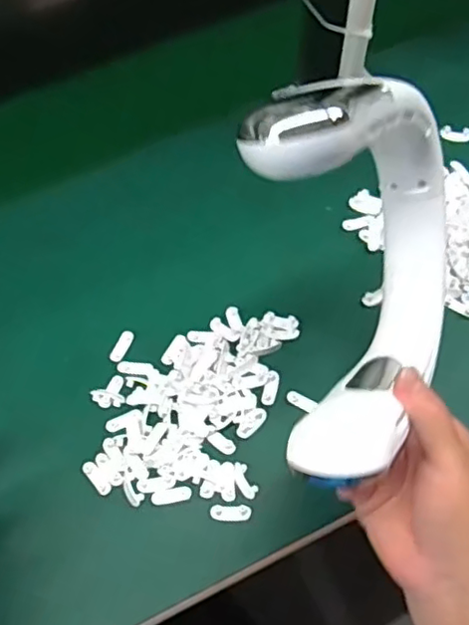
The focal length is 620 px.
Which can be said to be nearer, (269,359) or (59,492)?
(59,492)

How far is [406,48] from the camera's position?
668mm

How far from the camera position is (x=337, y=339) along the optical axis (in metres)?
0.500

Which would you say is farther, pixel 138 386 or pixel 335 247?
pixel 335 247

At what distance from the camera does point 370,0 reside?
0.524m

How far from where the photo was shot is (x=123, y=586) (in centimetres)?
41.4

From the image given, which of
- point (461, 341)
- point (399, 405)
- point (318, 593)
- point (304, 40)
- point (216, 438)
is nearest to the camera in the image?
point (399, 405)

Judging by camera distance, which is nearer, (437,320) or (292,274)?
(437,320)

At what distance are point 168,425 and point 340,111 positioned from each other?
27.8 centimetres

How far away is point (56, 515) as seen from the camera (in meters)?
0.440

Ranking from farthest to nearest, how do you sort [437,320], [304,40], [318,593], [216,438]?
1. [318,593]
2. [304,40]
3. [216,438]
4. [437,320]

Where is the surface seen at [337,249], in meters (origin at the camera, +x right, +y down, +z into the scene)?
(0.089, -0.055, 0.549)

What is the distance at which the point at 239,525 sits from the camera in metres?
0.431

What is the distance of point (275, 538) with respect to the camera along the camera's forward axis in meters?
0.429

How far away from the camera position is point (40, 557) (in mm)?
428

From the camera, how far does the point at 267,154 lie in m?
0.261

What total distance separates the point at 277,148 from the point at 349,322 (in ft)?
0.881

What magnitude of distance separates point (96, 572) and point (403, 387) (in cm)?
24.9

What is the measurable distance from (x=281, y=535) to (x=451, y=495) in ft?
0.486

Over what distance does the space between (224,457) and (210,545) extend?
63 millimetres

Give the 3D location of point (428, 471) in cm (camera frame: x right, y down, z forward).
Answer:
(10.3, 8.5, 33.0)

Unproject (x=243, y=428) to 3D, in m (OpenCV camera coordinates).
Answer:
(0.007, 0.087, 0.463)

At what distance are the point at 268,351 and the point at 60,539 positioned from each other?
210 millimetres
